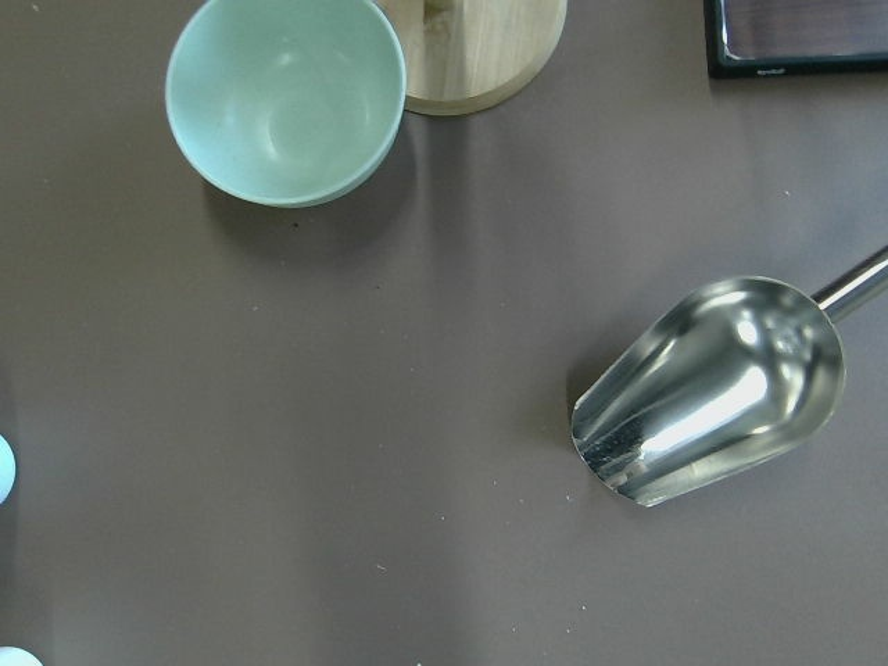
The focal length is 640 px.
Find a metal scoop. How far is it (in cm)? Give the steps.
Position in the image: (726, 385)
Edges: (708, 286), (774, 455)
Size in pixels = sqrt((774 - 708)^2 + (455 - 286)^2) = 181 px
Real size ≈ 9.8 cm
Depth = focal length * real size / size in pixels = 640 * 9.8 / 181 = 34.7 cm
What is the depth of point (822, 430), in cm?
37.1
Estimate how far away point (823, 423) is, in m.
0.335
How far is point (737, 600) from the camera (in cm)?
36.6
